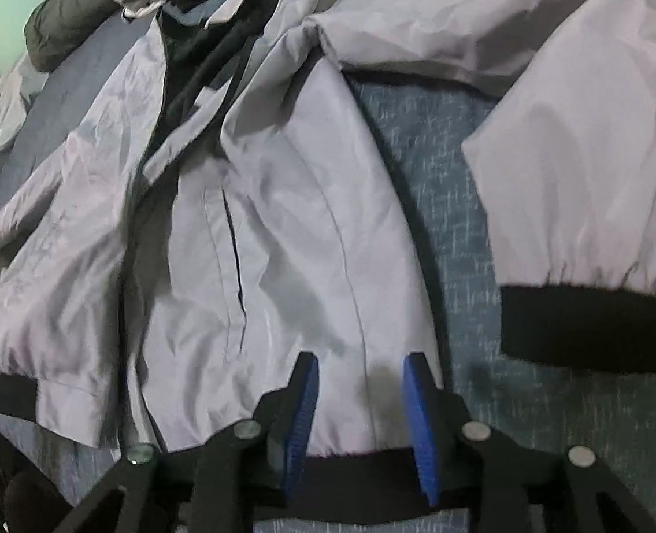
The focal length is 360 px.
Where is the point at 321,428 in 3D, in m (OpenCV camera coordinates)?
(-0.005, 0.079, 0.162)

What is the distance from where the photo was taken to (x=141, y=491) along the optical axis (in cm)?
5.6

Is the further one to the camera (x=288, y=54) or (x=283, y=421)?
(x=288, y=54)

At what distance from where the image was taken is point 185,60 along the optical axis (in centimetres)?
31.3

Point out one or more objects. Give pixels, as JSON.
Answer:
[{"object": "black hem band", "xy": [362, 482]}]

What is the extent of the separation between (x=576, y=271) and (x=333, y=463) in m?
0.139

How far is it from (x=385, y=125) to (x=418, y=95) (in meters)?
0.034

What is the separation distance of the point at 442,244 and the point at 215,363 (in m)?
0.150

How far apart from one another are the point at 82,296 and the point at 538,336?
1.025 feet

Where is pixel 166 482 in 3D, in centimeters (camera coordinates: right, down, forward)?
(-3.9, 5.0, 6.6)

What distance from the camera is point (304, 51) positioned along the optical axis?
252 mm

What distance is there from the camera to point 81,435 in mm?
221

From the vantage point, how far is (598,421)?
0.116m

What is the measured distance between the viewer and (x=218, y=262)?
0.225 metres

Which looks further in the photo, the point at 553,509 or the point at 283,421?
the point at 283,421

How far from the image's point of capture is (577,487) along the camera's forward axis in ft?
0.158

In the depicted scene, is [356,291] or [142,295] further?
[142,295]

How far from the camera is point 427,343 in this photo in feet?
0.517
